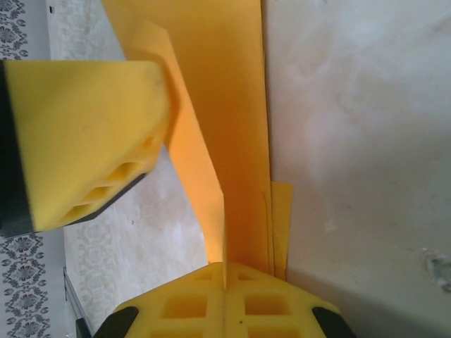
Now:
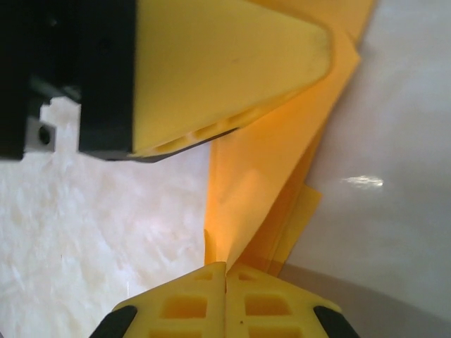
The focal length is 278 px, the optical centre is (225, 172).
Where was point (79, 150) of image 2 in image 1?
moved
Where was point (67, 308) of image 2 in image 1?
out of view
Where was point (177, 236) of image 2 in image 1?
hidden
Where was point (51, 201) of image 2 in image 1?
[116, 268]
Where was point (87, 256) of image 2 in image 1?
hidden
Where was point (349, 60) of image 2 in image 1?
moved
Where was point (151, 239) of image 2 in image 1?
hidden
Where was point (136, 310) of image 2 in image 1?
on the gripper
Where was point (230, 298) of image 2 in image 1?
on the gripper
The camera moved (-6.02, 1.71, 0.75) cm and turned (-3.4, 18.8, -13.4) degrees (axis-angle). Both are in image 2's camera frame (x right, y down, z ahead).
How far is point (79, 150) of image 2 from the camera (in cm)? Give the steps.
Same point in image 1: it moved, so can't triangulate
Depth by eye ≈ 7.6 cm
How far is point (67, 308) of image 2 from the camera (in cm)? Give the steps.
Same point in image 1: out of view, so can't triangulate
Depth by eye ≈ 16.7 cm
